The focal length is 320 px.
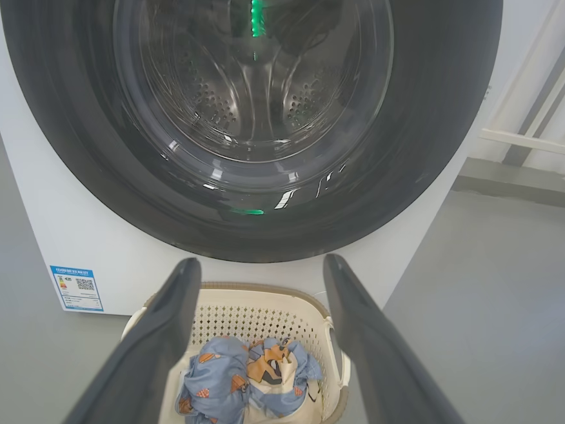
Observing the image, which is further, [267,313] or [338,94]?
[267,313]

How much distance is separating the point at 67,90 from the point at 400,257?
0.500 meters

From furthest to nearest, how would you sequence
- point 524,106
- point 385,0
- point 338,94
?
1. point 524,106
2. point 338,94
3. point 385,0

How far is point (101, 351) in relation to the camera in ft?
1.684

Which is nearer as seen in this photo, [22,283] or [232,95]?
[232,95]

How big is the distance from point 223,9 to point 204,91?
95 millimetres

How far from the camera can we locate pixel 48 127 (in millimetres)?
331

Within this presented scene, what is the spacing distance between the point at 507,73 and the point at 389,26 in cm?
15.4

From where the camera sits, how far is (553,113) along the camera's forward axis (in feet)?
3.986

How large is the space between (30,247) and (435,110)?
2.614 feet

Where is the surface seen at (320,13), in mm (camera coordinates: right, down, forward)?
(41, -219, 348)

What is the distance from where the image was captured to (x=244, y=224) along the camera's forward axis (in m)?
0.417

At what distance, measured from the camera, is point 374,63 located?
36.5 cm

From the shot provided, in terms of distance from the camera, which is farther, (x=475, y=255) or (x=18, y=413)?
(x=475, y=255)

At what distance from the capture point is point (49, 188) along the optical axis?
1.315ft

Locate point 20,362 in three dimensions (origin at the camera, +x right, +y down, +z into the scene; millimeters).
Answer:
(-410, 236, 473)

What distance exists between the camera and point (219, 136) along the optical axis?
42.7 cm

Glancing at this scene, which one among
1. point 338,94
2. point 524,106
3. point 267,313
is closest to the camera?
point 338,94

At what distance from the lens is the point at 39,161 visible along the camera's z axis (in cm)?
38.0

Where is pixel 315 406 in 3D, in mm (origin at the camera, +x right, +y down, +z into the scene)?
(43, 257, 424)

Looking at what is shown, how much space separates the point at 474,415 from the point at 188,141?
63.9cm

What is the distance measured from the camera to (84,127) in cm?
33.9

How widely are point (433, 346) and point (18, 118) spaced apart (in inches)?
30.72
